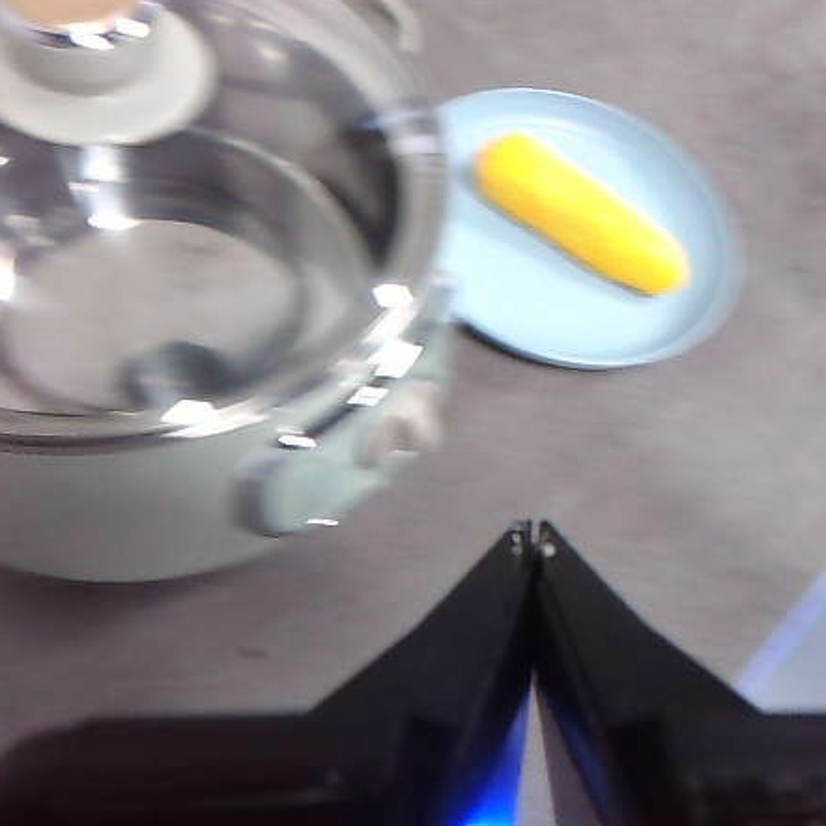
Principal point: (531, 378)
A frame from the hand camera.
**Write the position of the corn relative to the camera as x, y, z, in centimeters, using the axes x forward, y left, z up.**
[47.1, 0.4, 11.2]

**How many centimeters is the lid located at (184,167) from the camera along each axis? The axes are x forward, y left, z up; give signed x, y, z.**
[38.1, 15.5, 9.5]

